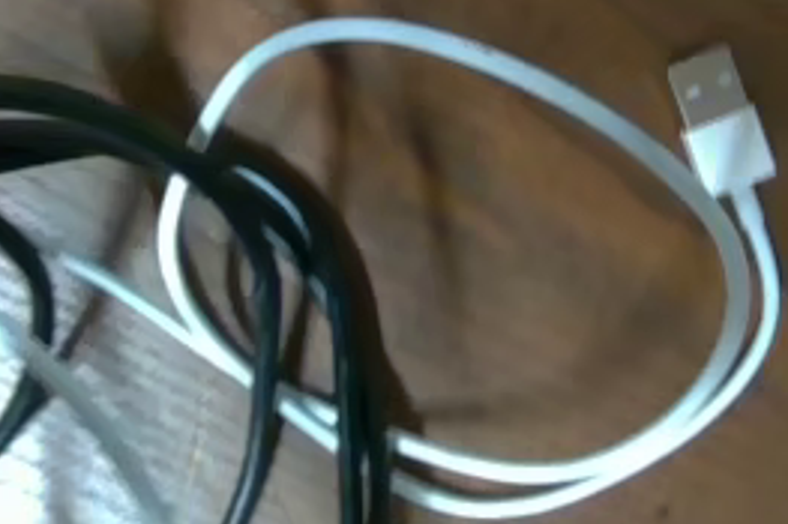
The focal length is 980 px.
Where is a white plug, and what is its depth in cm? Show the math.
Location: (723, 136)
Endpoints: (692, 59), (744, 190)
Size in the image = sqrt((744 - 692)^2 + (190 - 59)^2) = 141 px
Actual size: about 2.6 cm
Depth = focal length * actual size / size in the image = 980 * 2.6 / 141 = 18.1 cm
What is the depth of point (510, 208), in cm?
18.6
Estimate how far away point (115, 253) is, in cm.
18.5
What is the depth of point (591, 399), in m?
0.19
